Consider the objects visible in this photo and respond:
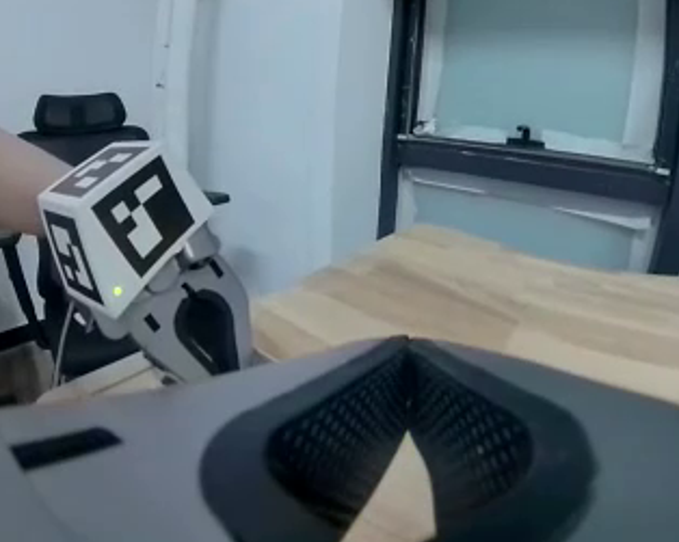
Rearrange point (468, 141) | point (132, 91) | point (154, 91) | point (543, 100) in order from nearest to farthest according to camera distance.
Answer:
1. point (543, 100)
2. point (468, 141)
3. point (154, 91)
4. point (132, 91)

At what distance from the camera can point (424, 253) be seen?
24.54 inches

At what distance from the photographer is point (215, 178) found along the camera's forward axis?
1366 mm

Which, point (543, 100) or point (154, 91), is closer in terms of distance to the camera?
point (543, 100)

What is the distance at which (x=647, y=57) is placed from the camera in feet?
1.579

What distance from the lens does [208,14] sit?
1072mm

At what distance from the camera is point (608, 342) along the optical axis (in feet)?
1.102

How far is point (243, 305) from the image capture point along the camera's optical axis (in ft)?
0.918

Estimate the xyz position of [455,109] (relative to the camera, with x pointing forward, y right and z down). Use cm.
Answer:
(91.3, 36.1, -51.7)

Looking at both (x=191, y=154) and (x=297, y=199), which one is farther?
(x=191, y=154)

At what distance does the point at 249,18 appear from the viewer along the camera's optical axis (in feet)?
3.106

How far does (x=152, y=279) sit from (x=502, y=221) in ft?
3.170

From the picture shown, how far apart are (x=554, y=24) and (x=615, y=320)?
83.2cm

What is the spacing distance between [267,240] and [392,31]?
85.9 cm

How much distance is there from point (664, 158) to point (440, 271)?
68.5 cm

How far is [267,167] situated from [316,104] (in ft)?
1.074

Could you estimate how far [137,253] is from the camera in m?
0.182

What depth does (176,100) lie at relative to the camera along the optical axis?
105.7cm

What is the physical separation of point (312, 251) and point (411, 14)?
2.754 feet

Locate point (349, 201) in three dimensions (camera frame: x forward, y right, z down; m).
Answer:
(0.994, 0.026, -0.209)

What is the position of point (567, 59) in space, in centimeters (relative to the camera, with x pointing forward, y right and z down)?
(62.7, 62.1, -57.2)

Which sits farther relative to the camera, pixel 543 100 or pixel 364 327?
pixel 543 100

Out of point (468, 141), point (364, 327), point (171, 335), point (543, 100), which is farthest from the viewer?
point (468, 141)
